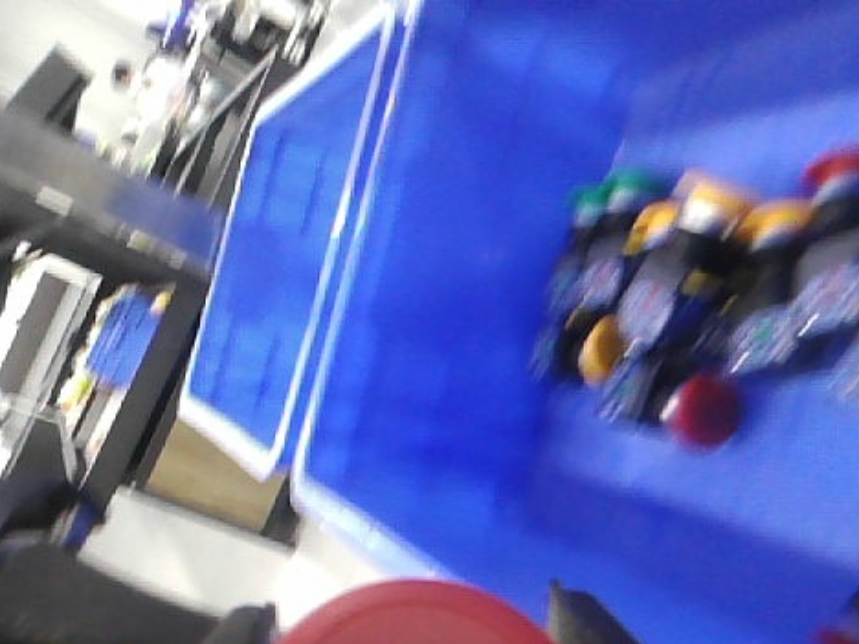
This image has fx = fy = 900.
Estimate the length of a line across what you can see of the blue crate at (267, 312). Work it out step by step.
Real span ≈ 33.0 cm
Opposite edges: (230, 452), (336, 48)
Span in pixels = √((336 - 230)² + (452 - 48)²) = 418 px
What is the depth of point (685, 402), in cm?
44.6
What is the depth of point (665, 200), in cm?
54.0
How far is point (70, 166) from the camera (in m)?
0.951
